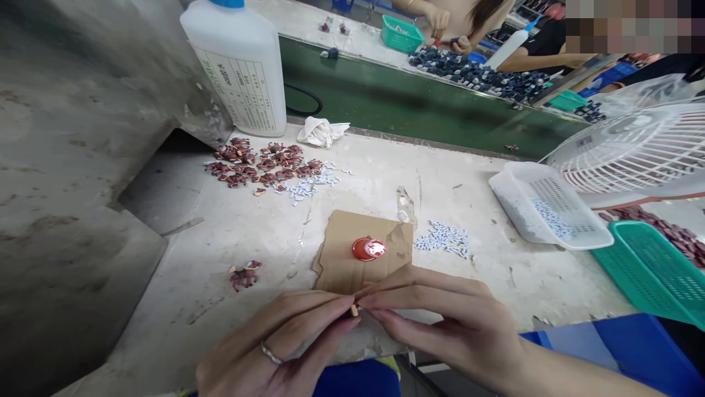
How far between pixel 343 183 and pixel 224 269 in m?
0.201

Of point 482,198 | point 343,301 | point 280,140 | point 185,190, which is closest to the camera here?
point 343,301

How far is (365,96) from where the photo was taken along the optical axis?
415mm

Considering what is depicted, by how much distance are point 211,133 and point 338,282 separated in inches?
11.24

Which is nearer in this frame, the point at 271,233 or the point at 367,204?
the point at 271,233

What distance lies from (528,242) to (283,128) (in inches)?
19.99

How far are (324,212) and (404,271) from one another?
141mm

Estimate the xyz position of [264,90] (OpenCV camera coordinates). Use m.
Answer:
(-0.094, -0.160, 0.190)

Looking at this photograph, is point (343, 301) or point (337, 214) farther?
point (337, 214)

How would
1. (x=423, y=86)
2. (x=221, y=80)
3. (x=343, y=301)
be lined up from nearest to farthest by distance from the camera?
(x=343, y=301) < (x=221, y=80) < (x=423, y=86)

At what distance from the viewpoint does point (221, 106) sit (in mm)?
216

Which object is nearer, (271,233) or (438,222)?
(271,233)

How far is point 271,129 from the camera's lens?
0.834 ft

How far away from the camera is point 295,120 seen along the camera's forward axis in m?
0.306

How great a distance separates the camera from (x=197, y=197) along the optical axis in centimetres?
20.8

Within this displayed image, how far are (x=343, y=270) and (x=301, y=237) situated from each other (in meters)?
0.074

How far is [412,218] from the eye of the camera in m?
0.275

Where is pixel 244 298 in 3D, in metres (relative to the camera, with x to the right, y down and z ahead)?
(-0.106, 0.133, 0.174)

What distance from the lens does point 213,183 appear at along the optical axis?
0.220m

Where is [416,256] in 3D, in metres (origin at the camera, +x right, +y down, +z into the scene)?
(0.098, 0.108, 0.246)

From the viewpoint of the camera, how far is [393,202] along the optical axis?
280mm

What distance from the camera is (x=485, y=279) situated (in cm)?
25.3

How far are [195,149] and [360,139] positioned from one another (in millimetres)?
258
